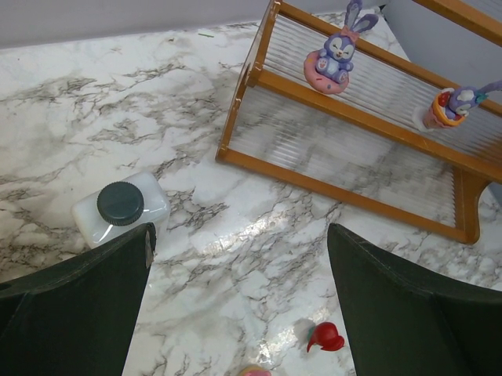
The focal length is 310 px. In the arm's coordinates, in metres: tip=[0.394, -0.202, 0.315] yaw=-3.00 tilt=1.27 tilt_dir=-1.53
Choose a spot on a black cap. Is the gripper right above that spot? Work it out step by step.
Black cap: at (121, 207)
Spot straight below the gripper: (180, 284)
Offset right in the picture ≈ -0.068 m
Offset up in the picture ≈ 0.042 m
Picture right, in the arm's axes = (cos(yaw), sin(yaw)) = (cos(-3.00), sin(-3.00)) = (-0.990, -0.141)
Picture up, in the arm's axes = (-sin(yaw), cos(yaw)) = (0.141, -0.990)
Move = offset right · picture right + offset up · picture up = -0.068 · (-0.990, -0.141) + 0.042 · (0.141, -0.990) = (0.073, -0.032) m
New position = tip + move = (0.394, -0.202) + (0.073, -0.032) = (0.467, -0.234) m
Distance to move = √(0.073² + (-0.032)²) = 0.080 m
Lined up (within 0.02 m)? 0.080 ≥ 0.02, so no
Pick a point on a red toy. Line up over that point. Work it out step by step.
Red toy: at (325, 338)
Spot straight below the gripper: (180, 284)
Offset right in the picture ≈ 0.187 m
Offset up in the picture ≈ -0.068 m
Picture right, in the arm's axes = (cos(yaw), sin(yaw)) = (cos(-3.00), sin(-3.00)) = (-0.990, -0.141)
Picture up, in the arm's axes = (-sin(yaw), cos(yaw)) = (0.141, -0.990)
Move = offset right · picture right + offset up · picture up = 0.187 · (-0.990, -0.141) + (-0.068) · (0.141, -0.990) = (-0.195, 0.041) m
New position = tip + move = (0.394, -0.202) + (-0.195, 0.041) = (0.199, -0.161) m
Distance to move = √((-0.195)² + 0.041²) = 0.199 m
Lined up before the move (within 0.02 m)? 0.199 ≥ 0.02, so no
